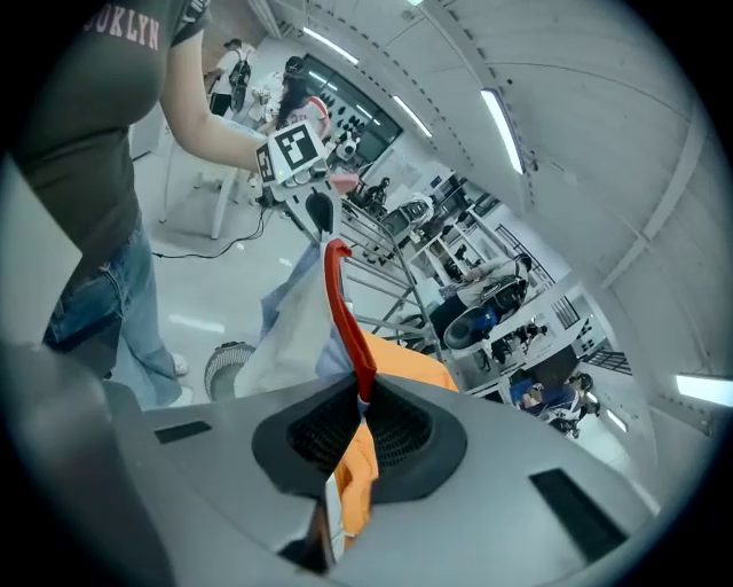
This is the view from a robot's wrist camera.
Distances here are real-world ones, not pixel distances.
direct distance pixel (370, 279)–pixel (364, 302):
21 inches
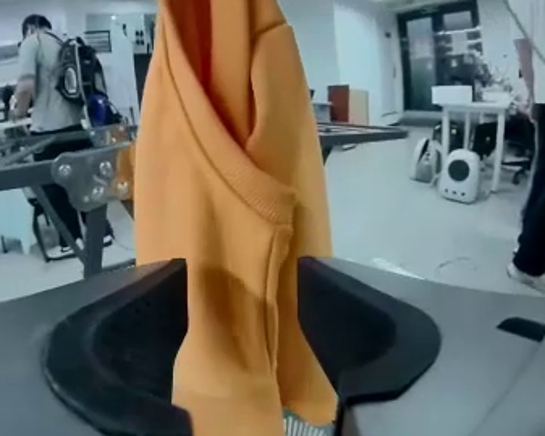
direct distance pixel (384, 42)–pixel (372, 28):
19 inches
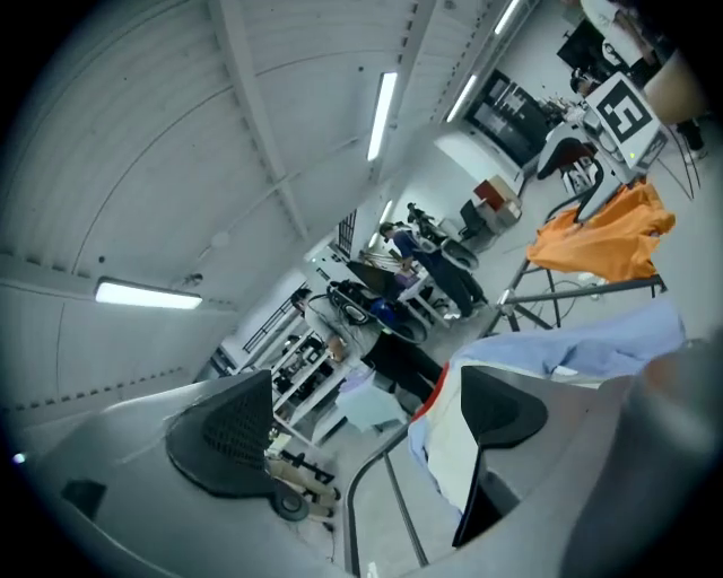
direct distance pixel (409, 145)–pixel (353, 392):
191 inches
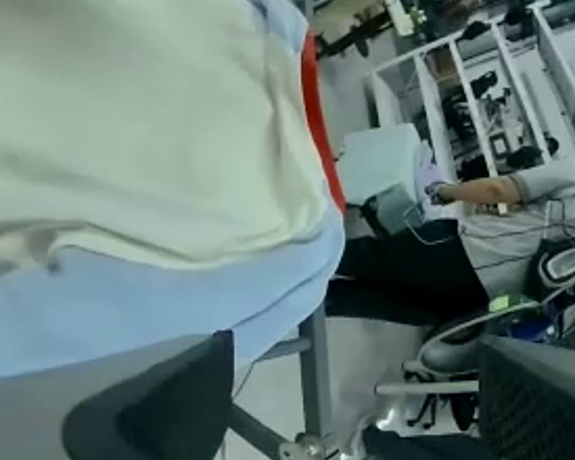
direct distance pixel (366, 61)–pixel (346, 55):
23 inches
